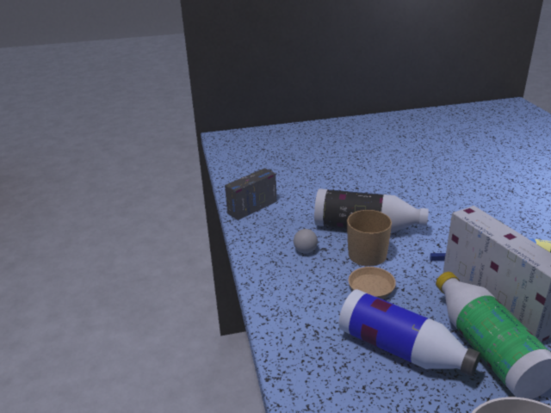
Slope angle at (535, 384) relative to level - 90°
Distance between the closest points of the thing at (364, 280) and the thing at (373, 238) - 1.7 cm
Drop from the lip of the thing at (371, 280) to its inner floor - 1.0 cm
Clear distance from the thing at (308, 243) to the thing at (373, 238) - 4.8 cm
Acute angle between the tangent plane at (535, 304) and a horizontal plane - 90°
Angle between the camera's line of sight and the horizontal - 31°
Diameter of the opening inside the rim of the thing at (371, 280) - 6.5 cm
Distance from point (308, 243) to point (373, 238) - 10.5 cm
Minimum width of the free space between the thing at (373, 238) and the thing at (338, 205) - 1.5 cm
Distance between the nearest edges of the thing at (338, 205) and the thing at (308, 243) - 3.8 cm
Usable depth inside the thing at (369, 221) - 6.2 cm
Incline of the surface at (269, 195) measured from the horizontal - 90°
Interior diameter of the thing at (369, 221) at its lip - 6.5 cm
